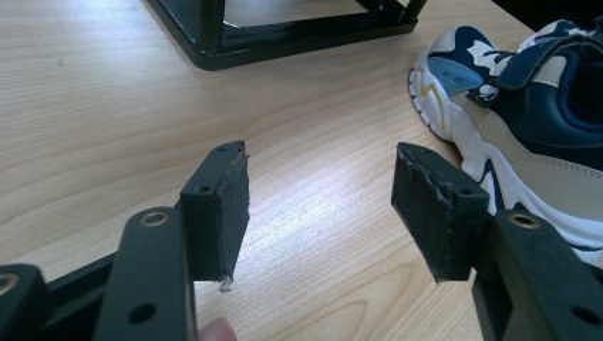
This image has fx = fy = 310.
Input: How do the spot at (206, 149) and the spot at (448, 34) compare, which is closer to the camera?
Output: spot at (206, 149)
Input: Given 0.3 m, is the spot at (3, 174) nearer the camera than that? Write 1 for yes and 0 for no.
Output: 1
Input: Estimate depth: the spot at (31, 100). Measure in meters.
Output: 0.164
Input: Estimate depth: the spot at (88, 320). Measure in meters.
Output: 0.062
Input: Estimate the camera's range to the spot at (519, 76). Measure in meters.
Output: 0.189
Input: Give the depth of the spot at (398, 267) relative to the camera. Measure in meters.
Output: 0.171
Input: What's the as-the-crow-flies distance from the spot at (398, 267) to the spot at (88, 320) in meters?
Output: 0.148
